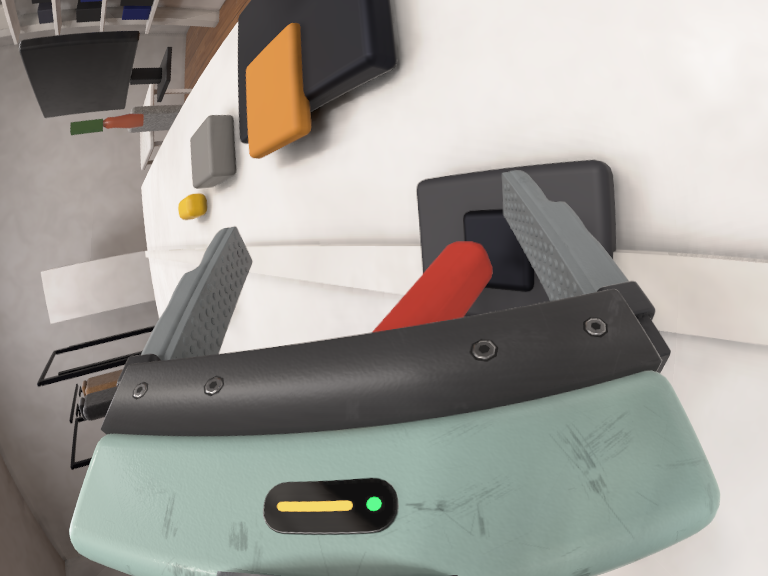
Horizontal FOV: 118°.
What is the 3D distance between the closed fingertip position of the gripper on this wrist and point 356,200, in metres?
0.21

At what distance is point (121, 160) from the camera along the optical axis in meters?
3.69

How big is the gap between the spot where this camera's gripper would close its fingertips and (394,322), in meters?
0.05

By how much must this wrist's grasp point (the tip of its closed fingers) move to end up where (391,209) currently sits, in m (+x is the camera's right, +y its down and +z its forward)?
(0.013, -0.039, 0.171)

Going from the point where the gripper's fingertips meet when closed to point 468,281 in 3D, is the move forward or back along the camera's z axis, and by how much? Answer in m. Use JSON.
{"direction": "forward", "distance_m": 0.031}

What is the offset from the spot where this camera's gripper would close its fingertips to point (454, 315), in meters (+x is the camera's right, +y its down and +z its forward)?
(0.040, 0.042, 0.026)

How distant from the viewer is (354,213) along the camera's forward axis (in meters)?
0.36

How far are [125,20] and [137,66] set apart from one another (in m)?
1.59

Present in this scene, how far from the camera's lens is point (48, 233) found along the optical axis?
10.398 ft

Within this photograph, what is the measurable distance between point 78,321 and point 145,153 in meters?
2.56

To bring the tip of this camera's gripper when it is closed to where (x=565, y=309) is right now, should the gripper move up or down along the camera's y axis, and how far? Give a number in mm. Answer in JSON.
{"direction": "down", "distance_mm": 33}

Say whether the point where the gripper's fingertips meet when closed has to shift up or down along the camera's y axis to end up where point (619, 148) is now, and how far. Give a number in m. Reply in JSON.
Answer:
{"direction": "up", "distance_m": 0.049}

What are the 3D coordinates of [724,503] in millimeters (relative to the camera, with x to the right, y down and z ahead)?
(214, 136, 137)

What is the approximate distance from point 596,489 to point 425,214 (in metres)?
0.23

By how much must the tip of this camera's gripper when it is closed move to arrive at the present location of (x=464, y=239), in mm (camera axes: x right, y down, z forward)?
(58, -2, 84)

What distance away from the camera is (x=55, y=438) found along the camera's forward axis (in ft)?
10.65

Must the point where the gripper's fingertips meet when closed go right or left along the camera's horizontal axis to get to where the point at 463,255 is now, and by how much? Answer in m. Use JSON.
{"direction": "right", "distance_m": 0.046}

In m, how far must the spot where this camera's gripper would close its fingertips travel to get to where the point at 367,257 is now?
0.18

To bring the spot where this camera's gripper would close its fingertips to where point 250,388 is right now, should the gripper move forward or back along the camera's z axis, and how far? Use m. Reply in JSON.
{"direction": "back", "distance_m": 0.086}

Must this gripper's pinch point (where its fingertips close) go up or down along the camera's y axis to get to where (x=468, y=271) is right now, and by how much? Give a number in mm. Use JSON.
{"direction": "down", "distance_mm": 21}
